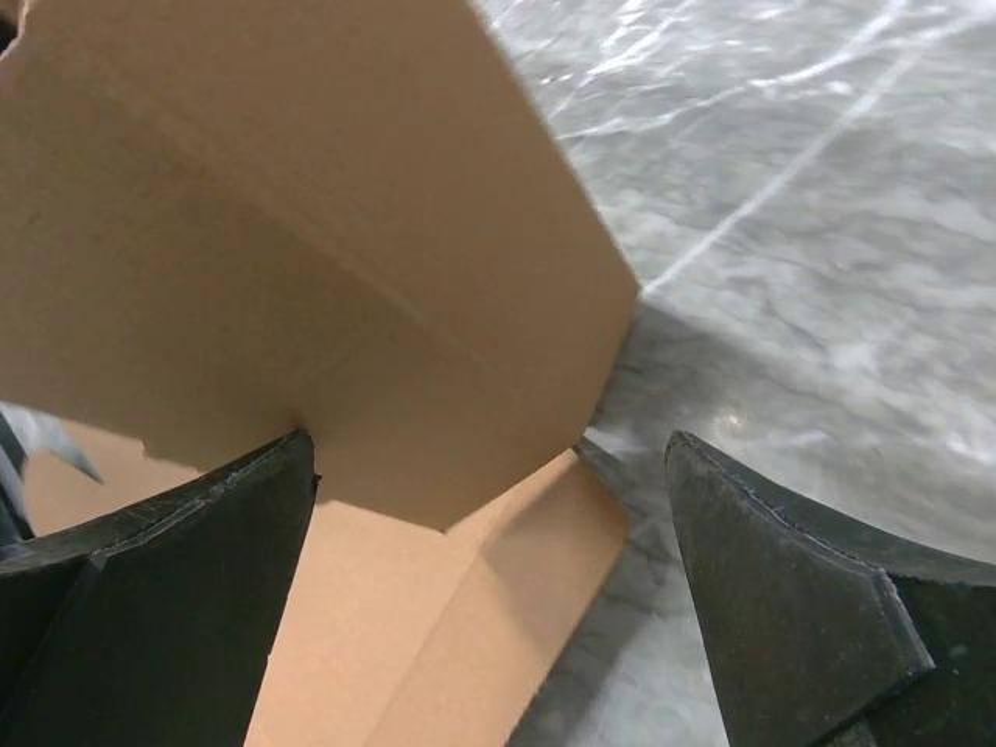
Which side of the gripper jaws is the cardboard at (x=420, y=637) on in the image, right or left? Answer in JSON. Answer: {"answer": "left"}
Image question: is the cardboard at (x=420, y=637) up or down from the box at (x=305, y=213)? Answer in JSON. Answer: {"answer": "down"}
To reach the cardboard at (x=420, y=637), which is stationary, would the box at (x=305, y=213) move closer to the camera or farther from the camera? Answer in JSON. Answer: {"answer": "farther"}
